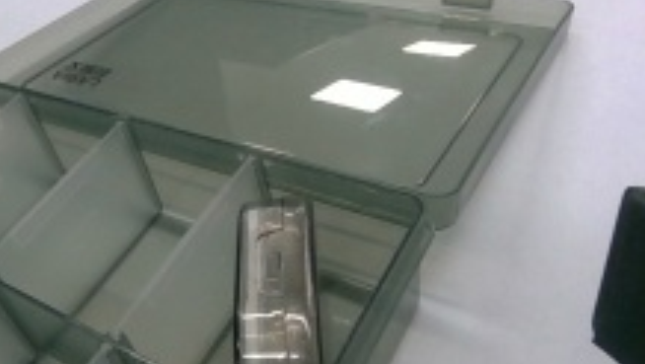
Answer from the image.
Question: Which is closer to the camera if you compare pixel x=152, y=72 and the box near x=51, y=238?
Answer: box near x=51, y=238

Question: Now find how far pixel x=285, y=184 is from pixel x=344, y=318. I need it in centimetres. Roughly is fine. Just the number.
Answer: 4

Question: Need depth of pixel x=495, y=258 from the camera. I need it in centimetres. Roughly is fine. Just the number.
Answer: 20

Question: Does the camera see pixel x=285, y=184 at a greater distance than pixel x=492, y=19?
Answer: No.

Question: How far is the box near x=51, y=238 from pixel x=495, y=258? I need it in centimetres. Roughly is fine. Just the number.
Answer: 13

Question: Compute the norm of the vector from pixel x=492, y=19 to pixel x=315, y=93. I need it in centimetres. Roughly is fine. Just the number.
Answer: 8

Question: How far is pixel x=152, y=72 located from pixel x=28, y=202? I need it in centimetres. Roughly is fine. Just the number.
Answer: 8

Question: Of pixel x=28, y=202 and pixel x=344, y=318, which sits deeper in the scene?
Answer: pixel x=28, y=202

